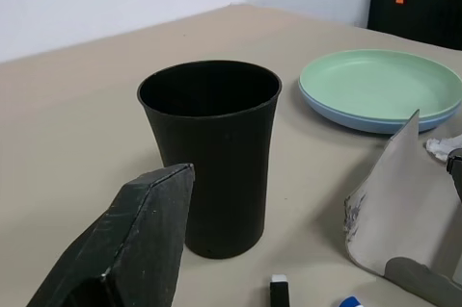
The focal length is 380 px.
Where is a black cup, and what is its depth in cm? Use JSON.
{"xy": [227, 121], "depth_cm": 19.5}
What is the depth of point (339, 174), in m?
0.341
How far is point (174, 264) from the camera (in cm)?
8.5
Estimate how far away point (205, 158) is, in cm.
20.7
